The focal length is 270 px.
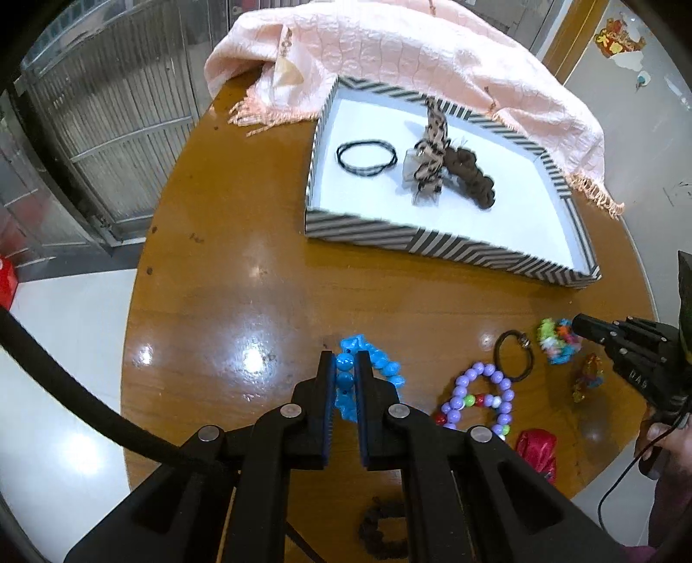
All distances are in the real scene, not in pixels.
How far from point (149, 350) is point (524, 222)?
1.262 feet

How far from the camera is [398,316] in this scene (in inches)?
7.43

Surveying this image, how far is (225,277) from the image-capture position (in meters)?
0.181

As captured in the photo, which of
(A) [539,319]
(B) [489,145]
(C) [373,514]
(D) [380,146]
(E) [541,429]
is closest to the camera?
(C) [373,514]

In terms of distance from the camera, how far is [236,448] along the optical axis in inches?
2.39

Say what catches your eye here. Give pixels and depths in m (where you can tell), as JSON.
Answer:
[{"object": "striped tray", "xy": [437, 249], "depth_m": 0.195}, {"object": "blue bead bracelet", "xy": [379, 364]}]

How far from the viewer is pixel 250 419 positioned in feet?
0.488

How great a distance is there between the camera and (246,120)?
251 millimetres

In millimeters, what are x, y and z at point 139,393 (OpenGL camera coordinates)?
(-150, -75, -139)

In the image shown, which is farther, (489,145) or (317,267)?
(489,145)

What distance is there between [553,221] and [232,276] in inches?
14.96

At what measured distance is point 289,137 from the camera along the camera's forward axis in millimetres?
249

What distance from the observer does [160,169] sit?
27.88 inches

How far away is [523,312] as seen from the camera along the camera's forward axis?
20.7cm

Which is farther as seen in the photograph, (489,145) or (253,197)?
(489,145)

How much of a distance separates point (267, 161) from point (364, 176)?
96 mm

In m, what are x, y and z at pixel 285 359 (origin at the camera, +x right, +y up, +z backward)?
(-0.040, -0.045, -0.167)

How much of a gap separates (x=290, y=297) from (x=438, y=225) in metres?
0.142
